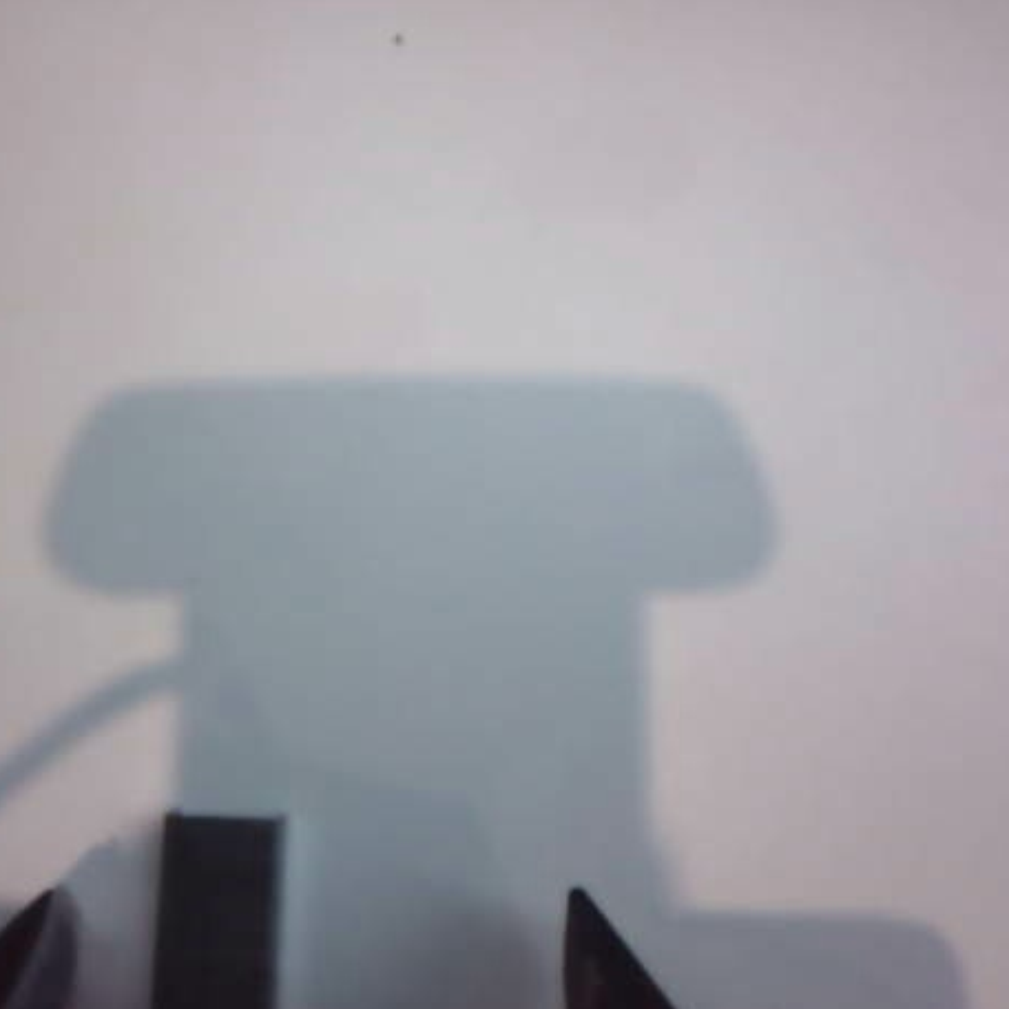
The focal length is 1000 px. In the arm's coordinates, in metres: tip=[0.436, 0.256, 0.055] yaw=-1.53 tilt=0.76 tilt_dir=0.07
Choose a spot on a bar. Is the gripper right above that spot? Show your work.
Bar: pixel (217, 934)
Where the gripper would land: (329, 893)
Offset right in the image ≈ -0.010 m
Offset up in the image ≈ -0.004 m
Image right, in the arm's axes = (cos(yaw), sin(yaw)) = (cos(-1.53), sin(-1.53)) = (0.041, -0.999)
Image up, in the arm's axes = (-sin(yaw), cos(yaw)) = (0.999, 0.041)
Move = offset right × image right + offset up × image up = -0.010 × (0.041, -0.999) + (-0.004) × (0.999, 0.041) = (-0.004, 0.010) m
Target = tip + move = (0.436, 0.256) + (-0.004, 0.010) = (0.432, 0.266) m
Distance to move = √((-0.004)² + 0.010²) = 0.011 m
Lined up (within 0.02 m)? 0.011 < 0.02, so yes
